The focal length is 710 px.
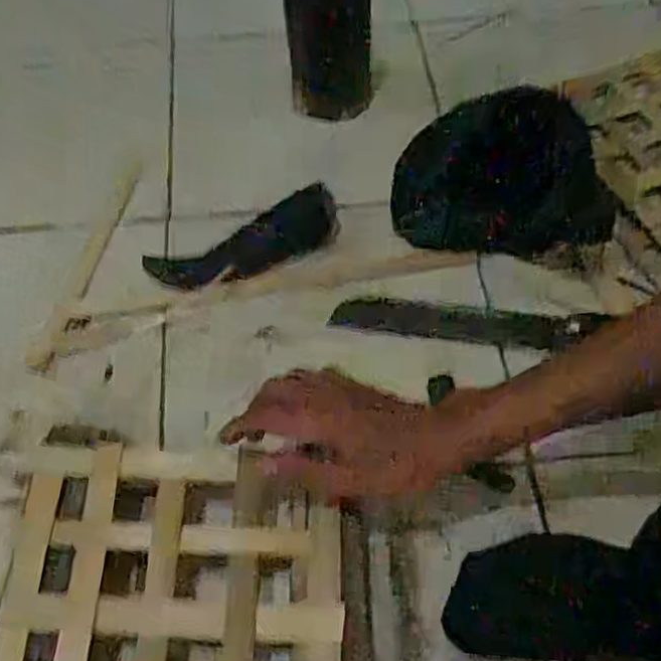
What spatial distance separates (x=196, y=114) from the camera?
2.538 feet

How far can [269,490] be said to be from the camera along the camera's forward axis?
49.6cm

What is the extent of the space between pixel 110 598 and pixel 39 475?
0.103m

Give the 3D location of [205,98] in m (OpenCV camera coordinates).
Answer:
(-0.128, -0.235, 0.754)

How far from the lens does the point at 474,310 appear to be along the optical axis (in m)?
0.643

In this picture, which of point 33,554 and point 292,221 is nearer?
point 33,554

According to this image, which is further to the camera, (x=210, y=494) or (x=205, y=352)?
(x=205, y=352)

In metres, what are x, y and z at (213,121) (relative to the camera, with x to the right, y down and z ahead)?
(-0.124, -0.219, 0.780)

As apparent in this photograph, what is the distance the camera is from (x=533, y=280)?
2.247 feet

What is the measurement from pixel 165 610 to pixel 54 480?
4.88 inches

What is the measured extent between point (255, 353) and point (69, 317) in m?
0.173

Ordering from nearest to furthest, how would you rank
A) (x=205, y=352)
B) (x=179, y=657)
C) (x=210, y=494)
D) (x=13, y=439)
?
(x=179, y=657)
(x=210, y=494)
(x=13, y=439)
(x=205, y=352)

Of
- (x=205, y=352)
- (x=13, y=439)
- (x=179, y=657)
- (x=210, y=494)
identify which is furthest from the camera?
(x=205, y=352)

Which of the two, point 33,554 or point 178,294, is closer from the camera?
point 33,554

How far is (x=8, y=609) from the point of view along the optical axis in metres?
0.438

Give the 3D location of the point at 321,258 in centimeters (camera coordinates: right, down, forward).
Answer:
(-0.9, -6.6, 67.6)

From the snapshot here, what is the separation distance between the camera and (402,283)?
66.7cm

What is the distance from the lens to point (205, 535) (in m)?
0.480

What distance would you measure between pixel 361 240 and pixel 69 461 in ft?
1.120

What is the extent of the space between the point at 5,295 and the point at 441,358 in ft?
1.338

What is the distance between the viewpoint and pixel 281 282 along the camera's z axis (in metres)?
0.661

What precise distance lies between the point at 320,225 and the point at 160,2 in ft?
0.787

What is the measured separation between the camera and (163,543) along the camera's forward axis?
1.550 ft
